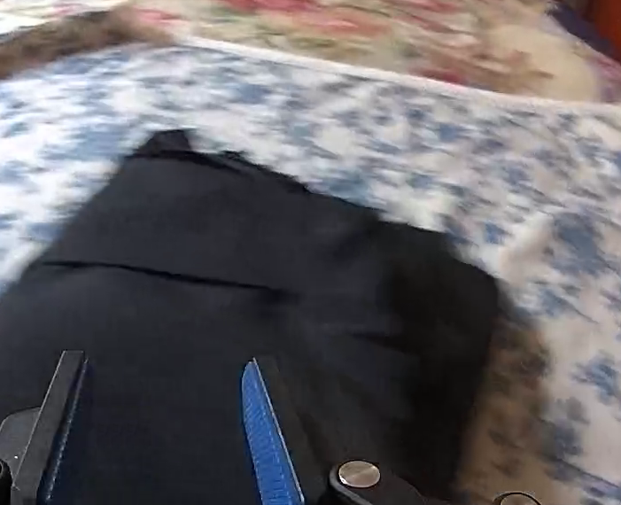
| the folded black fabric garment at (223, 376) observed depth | 0.214 m |
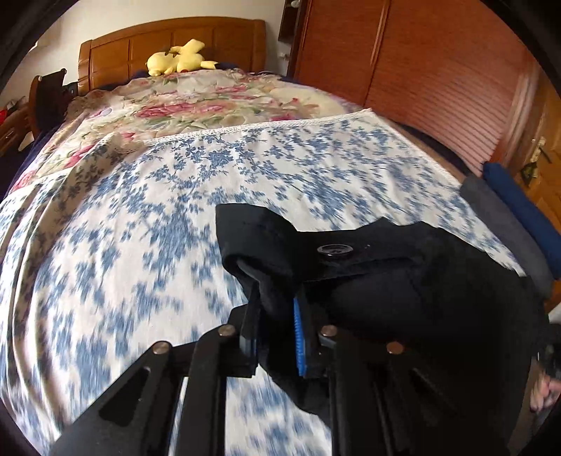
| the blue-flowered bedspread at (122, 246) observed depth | 0.216 m |
